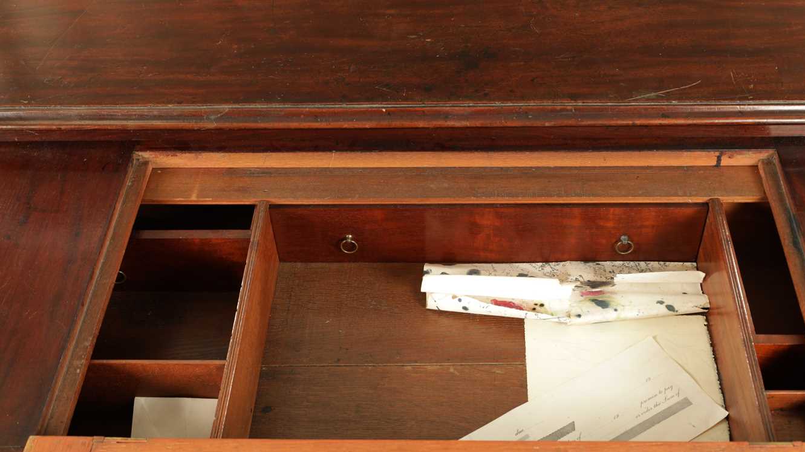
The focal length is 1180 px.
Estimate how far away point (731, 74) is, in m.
1.16
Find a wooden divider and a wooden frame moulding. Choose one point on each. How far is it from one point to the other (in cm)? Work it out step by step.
Wooden divider: at (733, 332), depth ≈ 109.2 cm
Wooden frame moulding: at (456, 182), depth ≈ 116.7 cm
Gap in the image plane ≈ 29.4 cm
Depth gap = 116.7 - 109.2 = 7.5 cm
Straight-line distance = √(gap in the image plane² + depth gap²) = √(29.4² + 7.5²) = 30.3 cm
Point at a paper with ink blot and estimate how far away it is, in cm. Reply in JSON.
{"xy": [577, 280], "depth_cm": 121.0}
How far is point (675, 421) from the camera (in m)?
1.10
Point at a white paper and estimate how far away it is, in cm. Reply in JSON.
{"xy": [615, 404], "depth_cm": 112.0}
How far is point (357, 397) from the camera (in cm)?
113.8
